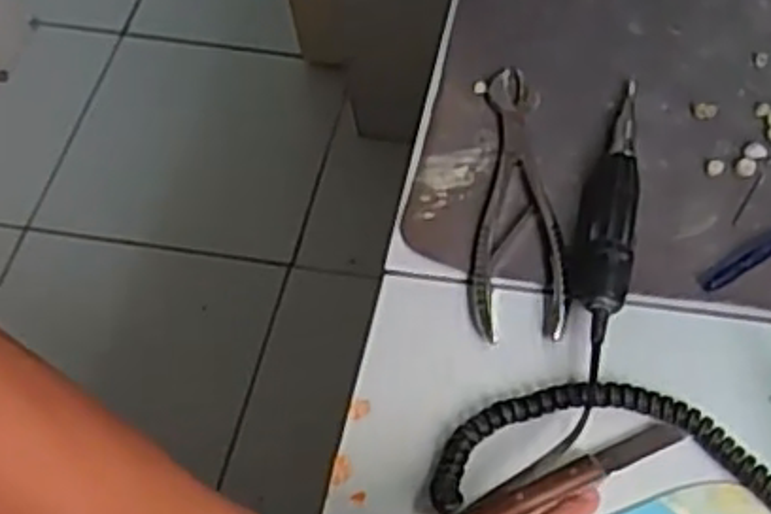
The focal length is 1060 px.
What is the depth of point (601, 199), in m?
0.623
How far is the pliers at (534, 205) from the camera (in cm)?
65.0
